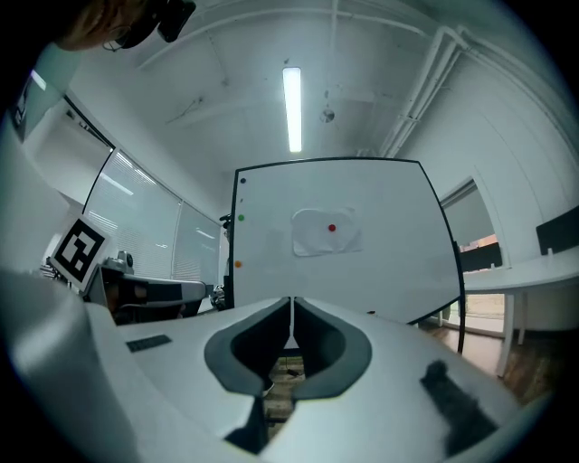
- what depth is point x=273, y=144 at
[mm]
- 2531 millimeters
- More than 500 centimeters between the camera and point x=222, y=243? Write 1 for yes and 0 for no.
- 0
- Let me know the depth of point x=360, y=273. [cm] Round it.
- 51 centimeters
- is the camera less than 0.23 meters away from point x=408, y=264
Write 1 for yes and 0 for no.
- 0
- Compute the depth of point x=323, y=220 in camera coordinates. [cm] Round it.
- 59 centimeters
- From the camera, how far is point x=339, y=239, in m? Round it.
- 0.56 meters
